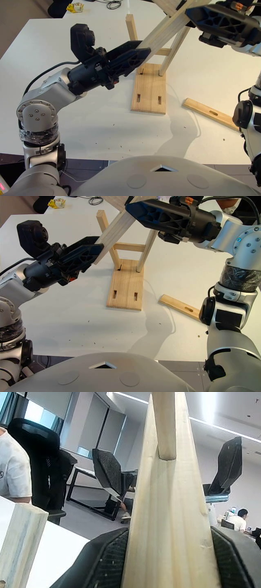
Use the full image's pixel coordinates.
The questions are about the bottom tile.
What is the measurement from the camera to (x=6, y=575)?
237mm

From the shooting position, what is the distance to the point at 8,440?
1134 mm

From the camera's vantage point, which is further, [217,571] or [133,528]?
[133,528]

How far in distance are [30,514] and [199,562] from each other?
225mm

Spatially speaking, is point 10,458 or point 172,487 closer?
point 172,487

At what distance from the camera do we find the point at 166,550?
0.079m

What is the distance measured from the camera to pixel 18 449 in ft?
3.766

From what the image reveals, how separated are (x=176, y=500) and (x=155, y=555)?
0.036 meters

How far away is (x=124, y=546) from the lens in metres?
0.083

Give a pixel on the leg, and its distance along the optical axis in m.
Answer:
(170, 544), 0.081 m

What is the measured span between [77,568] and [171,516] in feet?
0.162

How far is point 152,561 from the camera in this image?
0.077m

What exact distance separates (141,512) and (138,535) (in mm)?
14

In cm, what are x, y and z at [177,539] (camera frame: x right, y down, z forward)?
(2.1, 2.2, 8.2)

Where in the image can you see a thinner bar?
[162, 404]

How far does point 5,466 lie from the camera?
1.109 m

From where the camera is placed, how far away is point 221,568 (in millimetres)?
66

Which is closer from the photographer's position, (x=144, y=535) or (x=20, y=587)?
(x=144, y=535)

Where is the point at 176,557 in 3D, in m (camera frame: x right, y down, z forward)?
(0.019, 0.028, 0.076)
